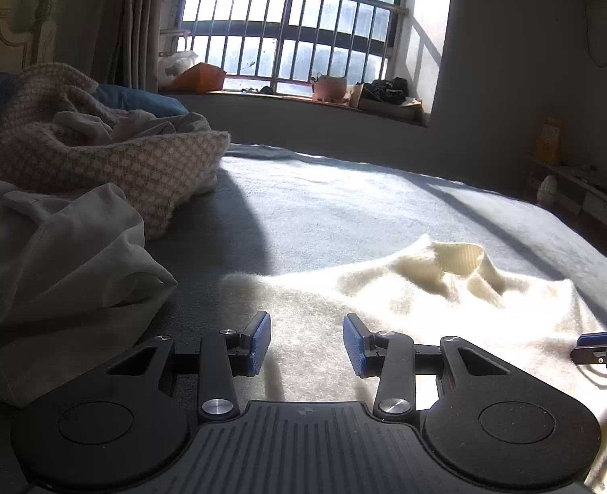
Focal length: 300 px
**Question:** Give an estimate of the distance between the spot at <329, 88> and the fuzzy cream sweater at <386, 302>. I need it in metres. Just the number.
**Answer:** 1.730

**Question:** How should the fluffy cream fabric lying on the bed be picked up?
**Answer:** Gently, without snagging the fibres

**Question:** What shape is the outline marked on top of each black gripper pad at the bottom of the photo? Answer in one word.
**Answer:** Round

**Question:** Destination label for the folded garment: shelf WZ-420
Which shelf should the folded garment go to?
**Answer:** The folded garment should go to shelf WZ-420.

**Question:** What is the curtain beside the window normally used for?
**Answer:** Blocking light and giving privacy

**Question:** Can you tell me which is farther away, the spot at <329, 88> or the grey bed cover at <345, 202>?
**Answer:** spot at <329, 88>

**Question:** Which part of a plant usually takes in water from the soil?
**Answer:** The roots

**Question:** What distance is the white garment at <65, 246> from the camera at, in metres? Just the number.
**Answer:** 0.169

